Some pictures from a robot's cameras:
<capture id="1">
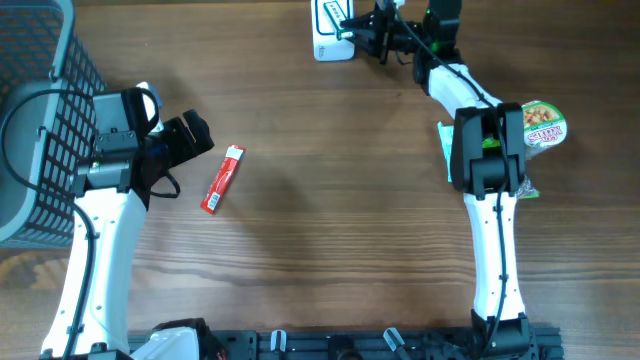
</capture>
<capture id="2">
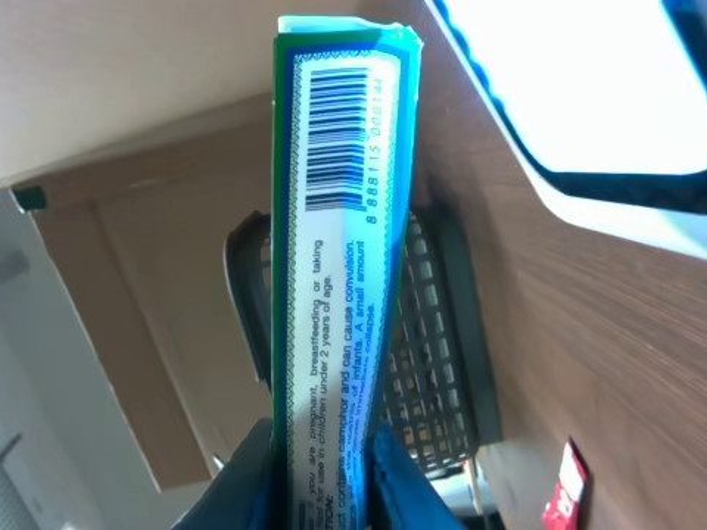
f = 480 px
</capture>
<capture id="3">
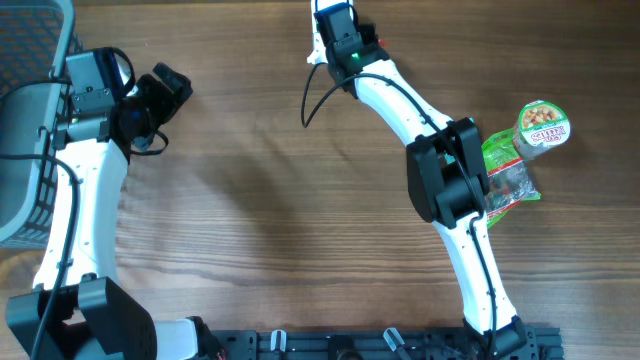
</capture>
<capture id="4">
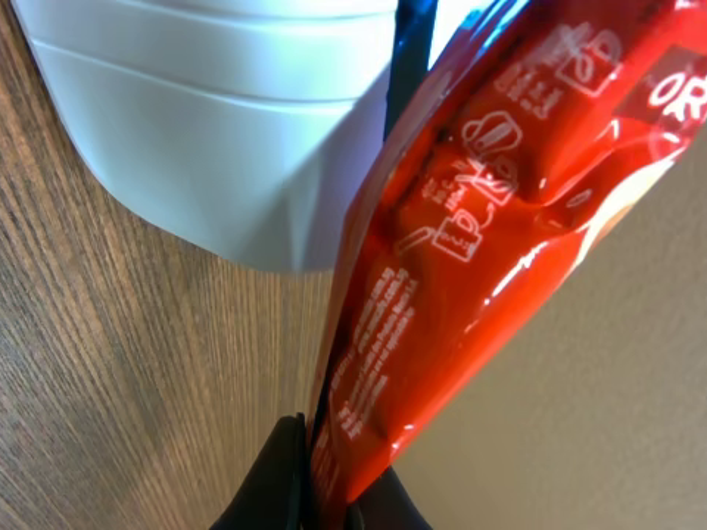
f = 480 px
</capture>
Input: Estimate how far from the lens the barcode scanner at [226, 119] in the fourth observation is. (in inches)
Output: 2.5
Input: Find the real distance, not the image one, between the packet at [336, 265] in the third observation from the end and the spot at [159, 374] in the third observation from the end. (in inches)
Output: 41.3
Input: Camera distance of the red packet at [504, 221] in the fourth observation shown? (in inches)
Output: 2.2
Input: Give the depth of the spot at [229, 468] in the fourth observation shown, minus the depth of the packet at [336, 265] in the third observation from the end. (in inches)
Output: 6.4
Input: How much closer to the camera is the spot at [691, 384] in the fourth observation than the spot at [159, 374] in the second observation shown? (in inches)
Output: 31.3
